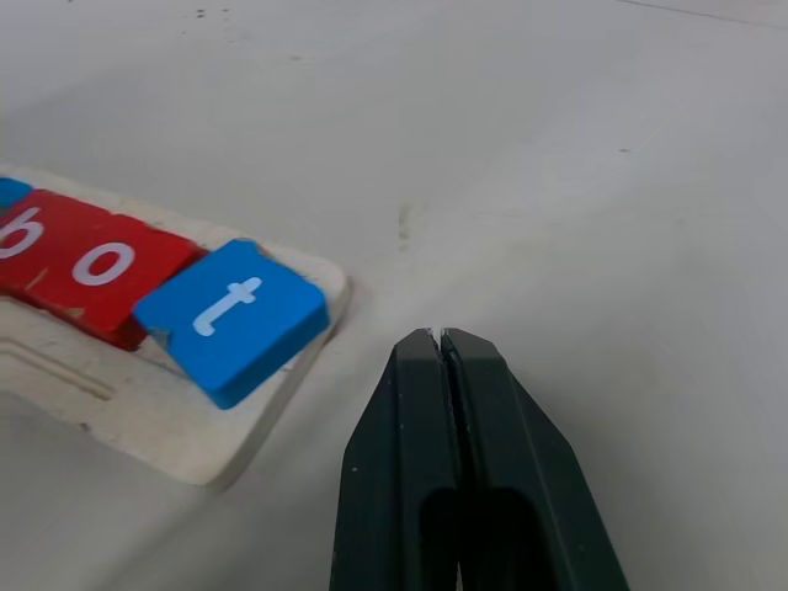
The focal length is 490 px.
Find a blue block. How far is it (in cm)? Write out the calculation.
Pixel: (237, 314)
Opposite edges: (179, 361), (286, 267)
Span in the image = sqrt((286 - 179)^2 + (361 - 267)^2) = 142 px
True span ≈ 3.0 cm
Distance from the camera = focal length * true span / span in the image = 490 * 3.0 / 142 = 10.4 cm
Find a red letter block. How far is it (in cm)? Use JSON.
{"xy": [78, 261], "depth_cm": 11.7}
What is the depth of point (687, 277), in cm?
11.0
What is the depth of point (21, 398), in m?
0.102
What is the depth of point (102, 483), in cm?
9.0
